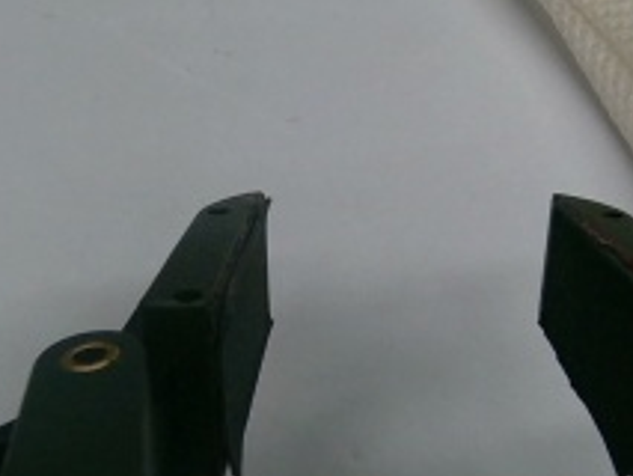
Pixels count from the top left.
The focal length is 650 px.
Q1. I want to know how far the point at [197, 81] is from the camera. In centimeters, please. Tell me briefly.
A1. Somewhere near 17.8 cm.

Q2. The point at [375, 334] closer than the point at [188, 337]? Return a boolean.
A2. False

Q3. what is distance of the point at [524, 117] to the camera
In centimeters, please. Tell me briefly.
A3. Close to 18.0 cm.

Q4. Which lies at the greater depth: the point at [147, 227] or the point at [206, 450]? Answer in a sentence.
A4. It's the point at [147, 227].

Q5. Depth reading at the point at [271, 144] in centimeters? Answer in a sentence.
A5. I'd say 16.7 cm.

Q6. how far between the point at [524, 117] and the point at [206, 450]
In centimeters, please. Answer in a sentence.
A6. I get 13.9 cm.

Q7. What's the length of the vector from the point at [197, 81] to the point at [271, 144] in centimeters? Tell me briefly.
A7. Roughly 3.0 cm in a straight line.

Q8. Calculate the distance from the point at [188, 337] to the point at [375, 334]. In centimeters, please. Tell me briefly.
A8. Looks like 7.1 cm.

